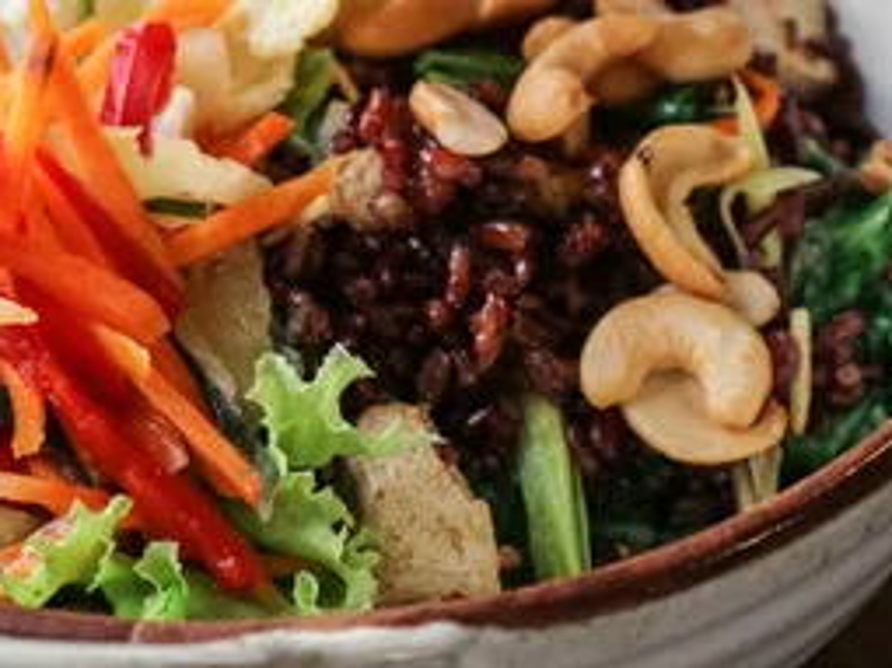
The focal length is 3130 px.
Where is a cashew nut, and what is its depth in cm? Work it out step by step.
Location: (687, 351)
Edges: (589, 334), (767, 382)
Size in the image = √((767 − 589)² + (382 − 334)²) = 184 px
Actual size ≈ 2.3 cm
Distance from the camera = focal length × actual size ÷ size in the image = 3130 × 2.3 ÷ 184 = 39.1 cm
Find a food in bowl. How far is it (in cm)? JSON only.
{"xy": [260, 148], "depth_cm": 40.4}
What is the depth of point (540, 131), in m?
0.40
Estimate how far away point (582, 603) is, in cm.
30.3
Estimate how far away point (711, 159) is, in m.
0.41
